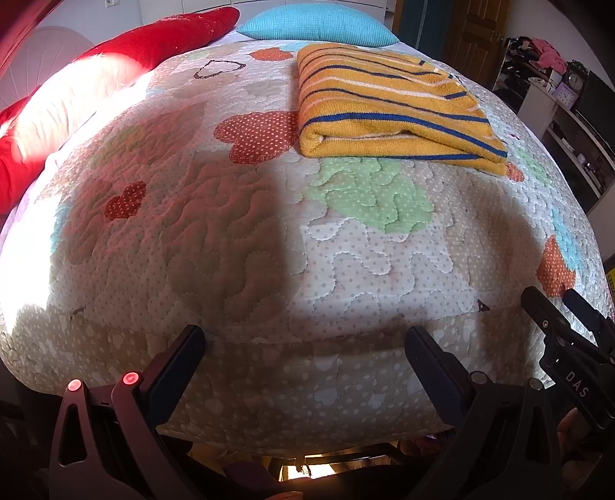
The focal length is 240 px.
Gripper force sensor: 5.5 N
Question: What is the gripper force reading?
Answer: The gripper force reading is 5.5 N.

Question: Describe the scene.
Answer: A bed covered with a pale patterned quilt fills most of the view, with a folded yellow striped towel lying on it. A red pillow or cushion is on the left and a blue pillow is at the far end. Black gripper parts show along the bottom and right edges, and cluttered shelves stand on the right.

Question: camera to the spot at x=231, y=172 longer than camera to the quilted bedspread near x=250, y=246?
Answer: yes

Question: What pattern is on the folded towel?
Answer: Blue and white stripes on yellow.

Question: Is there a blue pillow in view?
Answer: Yes, at the far end.

